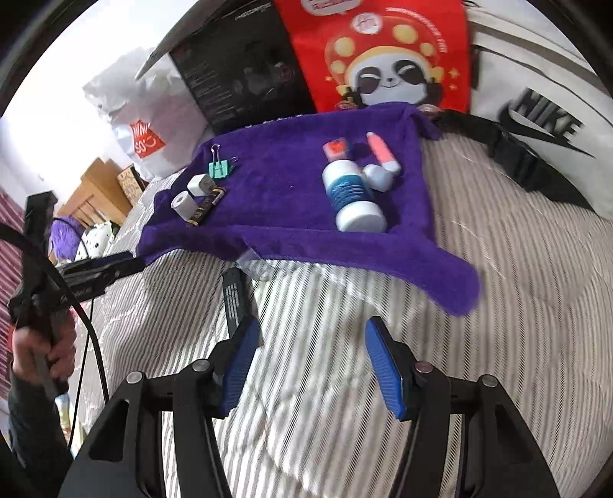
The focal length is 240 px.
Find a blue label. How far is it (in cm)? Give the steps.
Pixel: (348, 189)
Edges: (330, 198), (365, 184)
Apparent span = sqrt((365 - 330)^2 + (198 - 184)^2) = 38 px
Actual span ≈ 3.1 cm
Depth = focal length * actual span / apparent span = 240 * 3.1 / 38 = 19.6 cm
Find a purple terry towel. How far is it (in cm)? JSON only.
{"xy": [275, 210], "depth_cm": 24.4}
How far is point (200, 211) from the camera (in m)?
0.273
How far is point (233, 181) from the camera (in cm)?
30.5
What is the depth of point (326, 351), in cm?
15.9
